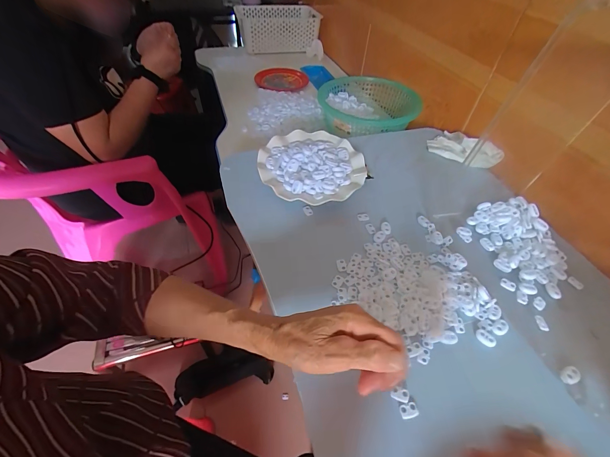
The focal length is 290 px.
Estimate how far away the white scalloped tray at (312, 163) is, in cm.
49.8
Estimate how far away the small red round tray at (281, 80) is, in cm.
93.2
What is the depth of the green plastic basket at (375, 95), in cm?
70.0
